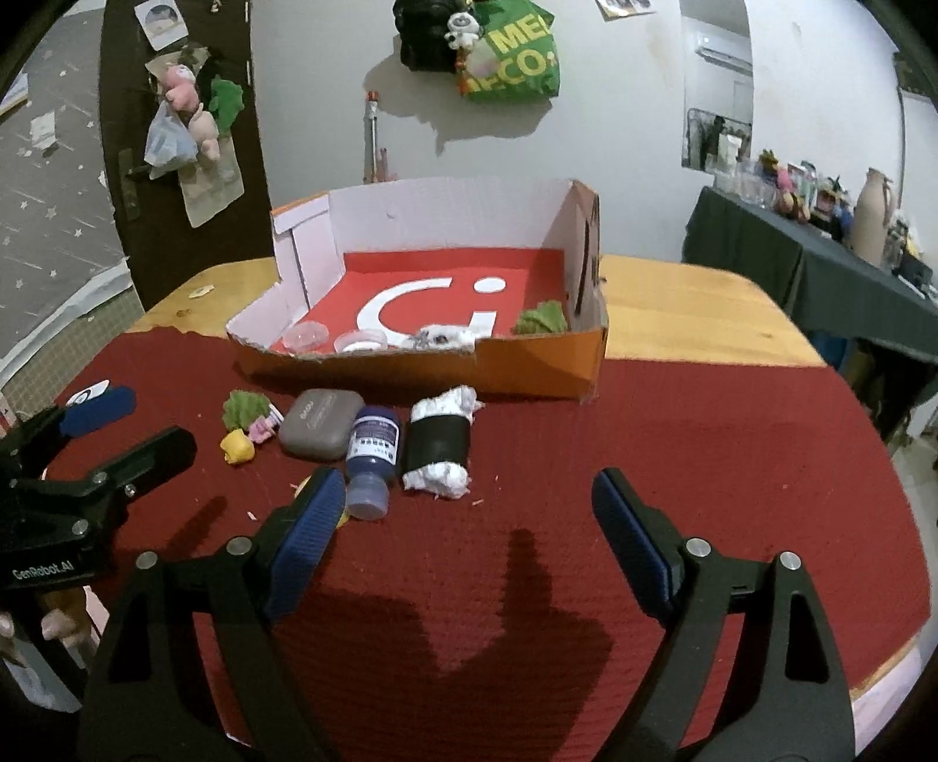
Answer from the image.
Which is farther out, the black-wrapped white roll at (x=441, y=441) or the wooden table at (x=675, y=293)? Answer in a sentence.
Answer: Depth comparison of the black-wrapped white roll at (x=441, y=441) and the wooden table at (x=675, y=293): the farther is the wooden table.
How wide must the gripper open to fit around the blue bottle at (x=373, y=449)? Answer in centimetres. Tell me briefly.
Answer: The blue bottle at (x=373, y=449) is approximately 2.5 cm in width.
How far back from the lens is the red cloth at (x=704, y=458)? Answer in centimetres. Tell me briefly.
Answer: The depth of the red cloth at (x=704, y=458) is 17.3 cm.
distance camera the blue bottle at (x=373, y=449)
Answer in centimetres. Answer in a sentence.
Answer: The z-distance from the camera to the blue bottle at (x=373, y=449) is 16.7 cm.
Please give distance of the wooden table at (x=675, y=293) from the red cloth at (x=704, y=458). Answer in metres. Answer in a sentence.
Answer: Measured point to point, the wooden table at (x=675, y=293) and the red cloth at (x=704, y=458) are 0.242 m apart.
